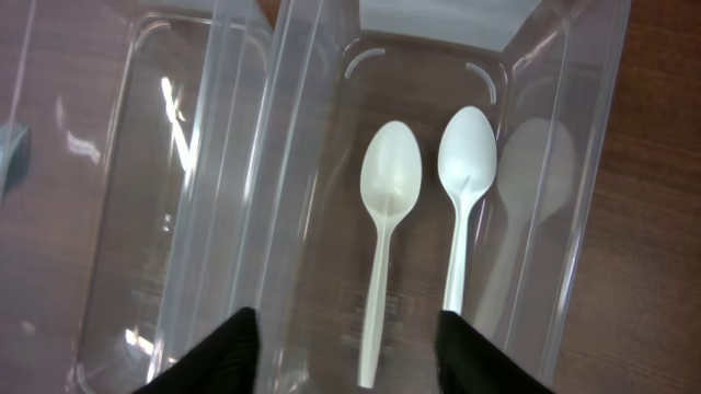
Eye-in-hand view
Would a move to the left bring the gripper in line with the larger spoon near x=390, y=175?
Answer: No
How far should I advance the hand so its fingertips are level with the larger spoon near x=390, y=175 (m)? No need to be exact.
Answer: 0.13 m
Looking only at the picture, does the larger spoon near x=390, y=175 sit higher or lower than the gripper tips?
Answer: Higher
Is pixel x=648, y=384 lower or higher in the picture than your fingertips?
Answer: Lower
